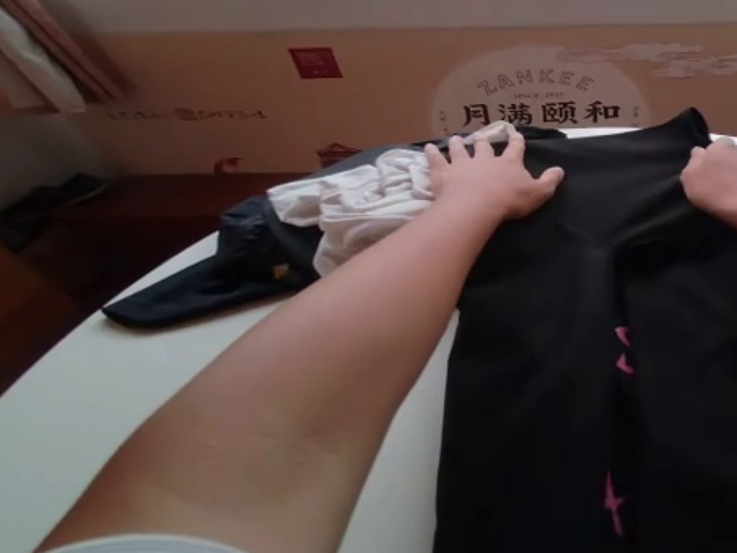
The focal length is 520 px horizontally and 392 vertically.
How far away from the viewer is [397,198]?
0.472 metres

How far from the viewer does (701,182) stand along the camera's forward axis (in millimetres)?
357

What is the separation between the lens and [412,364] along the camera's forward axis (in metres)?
0.283

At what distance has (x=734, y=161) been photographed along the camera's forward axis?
1.134 ft

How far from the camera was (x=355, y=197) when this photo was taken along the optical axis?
473 millimetres

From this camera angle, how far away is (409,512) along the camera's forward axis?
0.309 metres

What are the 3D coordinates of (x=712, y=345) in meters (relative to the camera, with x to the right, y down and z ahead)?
(0.213, 0.069, 0.313)

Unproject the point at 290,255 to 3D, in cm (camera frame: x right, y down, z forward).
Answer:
(-6.2, -2.8, 51.2)

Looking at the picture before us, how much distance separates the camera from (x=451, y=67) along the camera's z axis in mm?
1230

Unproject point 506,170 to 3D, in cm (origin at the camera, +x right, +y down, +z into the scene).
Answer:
(10.6, -11.5, 43.7)

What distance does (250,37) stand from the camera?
1325mm

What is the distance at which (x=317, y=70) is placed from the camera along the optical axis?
1.365 meters

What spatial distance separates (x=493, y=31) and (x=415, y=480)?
1.190 m
